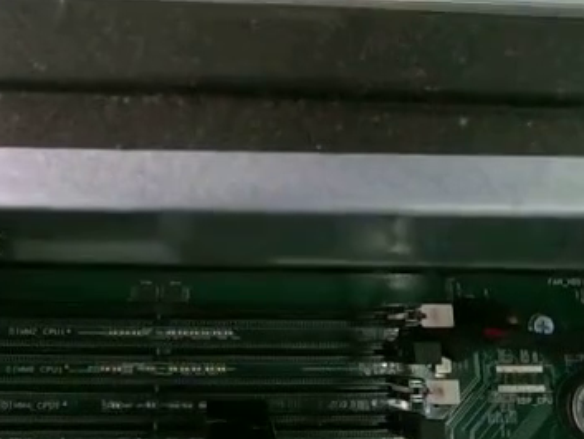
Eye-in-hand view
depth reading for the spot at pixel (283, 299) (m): 0.203
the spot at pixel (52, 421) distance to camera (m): 0.185
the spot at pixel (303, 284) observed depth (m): 0.205
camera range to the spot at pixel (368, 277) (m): 0.202
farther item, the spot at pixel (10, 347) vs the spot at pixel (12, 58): spot at pixel (10, 347)
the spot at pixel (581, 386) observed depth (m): 0.211
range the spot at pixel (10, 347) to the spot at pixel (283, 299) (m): 0.082
